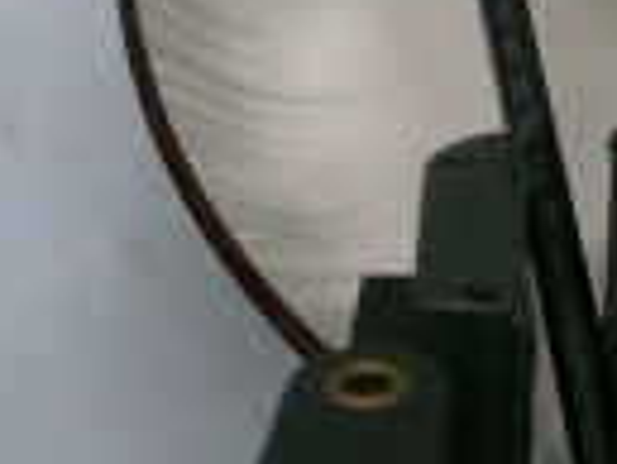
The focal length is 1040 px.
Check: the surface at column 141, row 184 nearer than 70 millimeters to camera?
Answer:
no
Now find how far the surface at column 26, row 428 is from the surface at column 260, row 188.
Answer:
approx 4.4 centimeters
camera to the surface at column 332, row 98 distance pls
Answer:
About 13.7 centimeters.
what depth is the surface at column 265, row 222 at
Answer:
It's about 11.3 centimeters away.
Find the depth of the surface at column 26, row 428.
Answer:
Maybe 13.5 centimeters.
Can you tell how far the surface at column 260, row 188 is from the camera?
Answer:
I'd say 11.8 centimeters.
